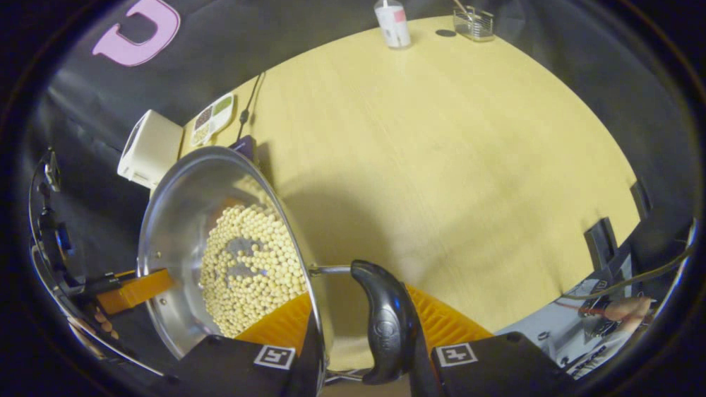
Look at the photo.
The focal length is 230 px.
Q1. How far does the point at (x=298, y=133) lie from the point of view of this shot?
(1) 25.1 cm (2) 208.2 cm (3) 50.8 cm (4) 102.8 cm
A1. 1

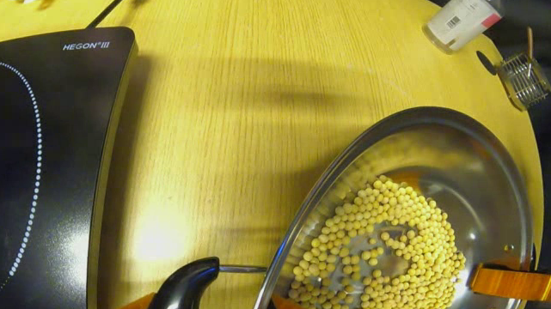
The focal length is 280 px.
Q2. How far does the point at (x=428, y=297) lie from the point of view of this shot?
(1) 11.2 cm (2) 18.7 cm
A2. 2

